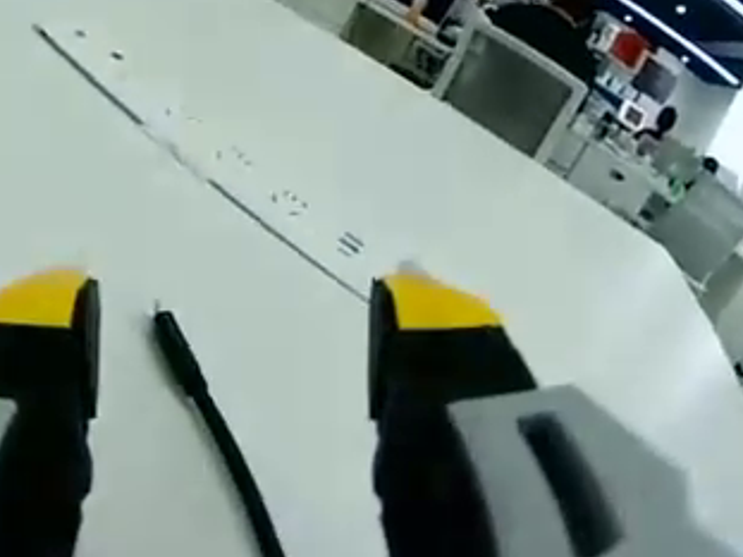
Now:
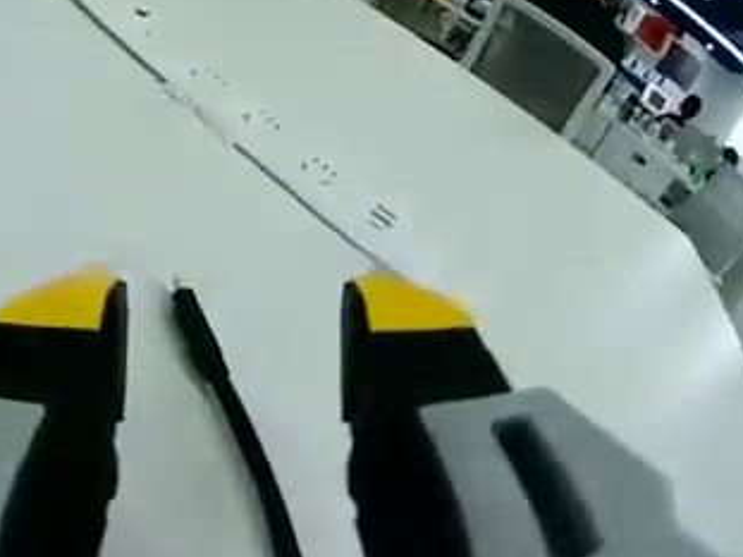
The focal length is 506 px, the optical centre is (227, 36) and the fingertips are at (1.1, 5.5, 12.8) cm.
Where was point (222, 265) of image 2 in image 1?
[200, 293]
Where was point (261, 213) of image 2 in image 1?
[235, 245]
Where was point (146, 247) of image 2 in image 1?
[131, 278]
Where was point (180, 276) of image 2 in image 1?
[160, 300]
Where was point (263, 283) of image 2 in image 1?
[238, 308]
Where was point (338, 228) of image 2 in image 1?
[308, 255]
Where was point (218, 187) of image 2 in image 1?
[193, 222]
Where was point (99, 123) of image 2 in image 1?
[84, 163]
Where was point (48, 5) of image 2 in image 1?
[28, 50]
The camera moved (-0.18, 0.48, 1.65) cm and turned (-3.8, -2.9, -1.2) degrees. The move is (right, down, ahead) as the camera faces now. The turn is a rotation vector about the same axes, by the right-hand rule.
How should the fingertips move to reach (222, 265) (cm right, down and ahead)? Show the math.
Match in image 1: (200, 293)
Lens distortion: too large to triangulate
Estimated depth ≈ 17.1 cm
Right of the camera ≈ -0.2 cm
Down from the camera ≈ 8.3 cm
Offset = (right, down, depth) − fingertips = (-0.2, 8.3, 17.1) − (1.1, 5.5, 12.8) = (-1.3, 2.8, 4.3) cm
Between the fingers? no
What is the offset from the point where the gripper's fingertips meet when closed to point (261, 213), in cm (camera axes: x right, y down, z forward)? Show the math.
Match in image 1: (235, 245)
Lens distortion: small
Without the rotation = (235, 245) rotated by (3.8, 2.9, 1.2) degrees = (256, 207)
Parallax in y = 207 − 213 = -6 px, too small to triangulate
Estimated depth ≈ 20.8 cm
Right of the camera ≈ 1.5 cm
Down from the camera ≈ 7.6 cm
Offset = (right, down, depth) − fingertips = (1.5, 7.6, 20.8) − (1.1, 5.5, 12.8) = (0.4, 2.1, 8.0) cm
Between the fingers? no
